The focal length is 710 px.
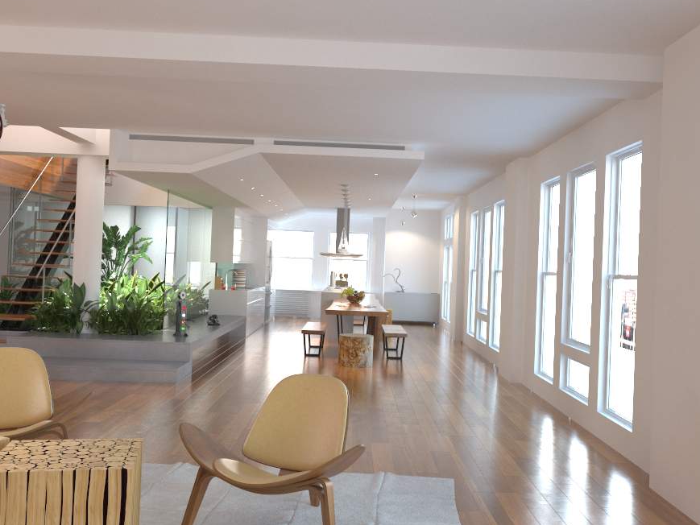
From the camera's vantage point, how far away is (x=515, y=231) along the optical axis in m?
8.56

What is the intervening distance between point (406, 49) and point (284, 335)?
9.05 meters

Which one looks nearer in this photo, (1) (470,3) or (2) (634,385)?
(1) (470,3)

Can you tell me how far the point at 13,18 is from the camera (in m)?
4.53

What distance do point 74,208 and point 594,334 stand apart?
7.47 m

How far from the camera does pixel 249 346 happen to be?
11.2 metres

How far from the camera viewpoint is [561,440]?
5667mm

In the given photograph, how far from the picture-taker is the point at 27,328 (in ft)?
30.8

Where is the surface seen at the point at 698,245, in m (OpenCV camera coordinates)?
(1.96, -0.09, 3.95)

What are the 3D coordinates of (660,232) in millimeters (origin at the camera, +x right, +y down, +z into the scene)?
(1966, -191, 4466)

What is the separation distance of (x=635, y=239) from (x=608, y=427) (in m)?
1.49

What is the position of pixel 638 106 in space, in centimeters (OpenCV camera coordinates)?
(213, -115, 521)

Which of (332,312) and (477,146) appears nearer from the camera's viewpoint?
(477,146)

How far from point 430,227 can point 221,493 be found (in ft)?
44.3

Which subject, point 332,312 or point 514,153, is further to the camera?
point 332,312

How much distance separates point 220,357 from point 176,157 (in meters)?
3.11

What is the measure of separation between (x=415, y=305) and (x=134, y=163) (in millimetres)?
9961

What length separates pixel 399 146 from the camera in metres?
7.95

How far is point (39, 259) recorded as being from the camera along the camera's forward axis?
10348 mm

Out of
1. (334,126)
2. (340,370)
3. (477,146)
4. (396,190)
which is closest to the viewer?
(334,126)

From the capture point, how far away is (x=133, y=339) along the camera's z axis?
844 centimetres

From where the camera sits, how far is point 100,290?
9.97m

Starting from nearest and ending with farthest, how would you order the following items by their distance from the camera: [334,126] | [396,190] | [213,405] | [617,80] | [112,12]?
[112,12]
[617,80]
[213,405]
[334,126]
[396,190]
